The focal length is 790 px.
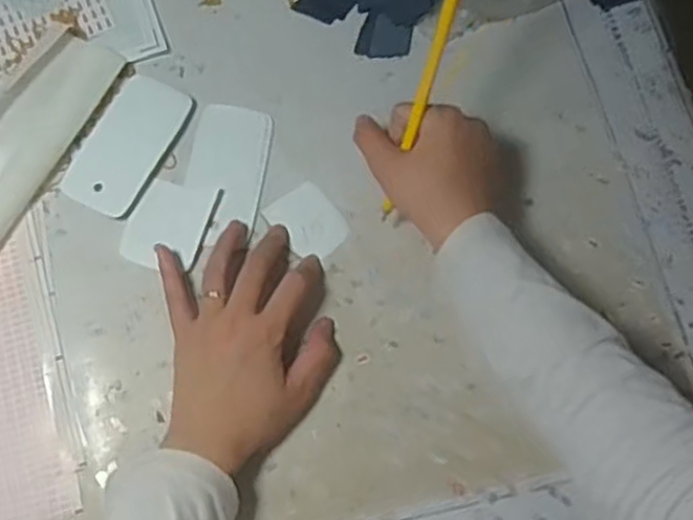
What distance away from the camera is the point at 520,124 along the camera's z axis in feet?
1.85

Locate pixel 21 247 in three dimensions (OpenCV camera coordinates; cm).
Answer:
(-21.5, -0.8, 51.0)

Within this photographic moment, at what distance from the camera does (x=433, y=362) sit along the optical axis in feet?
1.71

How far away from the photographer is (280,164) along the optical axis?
54.6 centimetres

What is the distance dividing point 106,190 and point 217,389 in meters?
0.16

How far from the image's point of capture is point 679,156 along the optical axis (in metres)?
0.57

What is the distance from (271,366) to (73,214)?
0.567 feet

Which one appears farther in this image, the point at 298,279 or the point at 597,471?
the point at 298,279

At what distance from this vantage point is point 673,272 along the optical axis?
54.6 centimetres

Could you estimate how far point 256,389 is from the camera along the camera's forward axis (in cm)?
46.4

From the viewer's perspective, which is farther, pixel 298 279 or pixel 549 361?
pixel 298 279

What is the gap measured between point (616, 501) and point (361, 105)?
308mm

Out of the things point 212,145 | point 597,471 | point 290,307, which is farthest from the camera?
point 212,145

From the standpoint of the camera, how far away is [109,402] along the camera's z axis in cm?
49.1

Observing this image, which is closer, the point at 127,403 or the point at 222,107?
the point at 127,403

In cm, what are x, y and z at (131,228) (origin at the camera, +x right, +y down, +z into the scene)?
(-14.4, -2.1, 51.9)

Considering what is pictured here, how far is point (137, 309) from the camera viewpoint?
506mm

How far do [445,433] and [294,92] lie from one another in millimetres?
257

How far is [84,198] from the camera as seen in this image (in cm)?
51.8

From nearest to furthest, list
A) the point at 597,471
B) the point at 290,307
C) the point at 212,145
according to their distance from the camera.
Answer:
the point at 597,471 → the point at 290,307 → the point at 212,145

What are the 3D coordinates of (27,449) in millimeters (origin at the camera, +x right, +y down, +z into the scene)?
(-196, 116, 479)

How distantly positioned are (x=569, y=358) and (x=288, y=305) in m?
0.17

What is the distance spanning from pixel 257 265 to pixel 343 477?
14.1cm
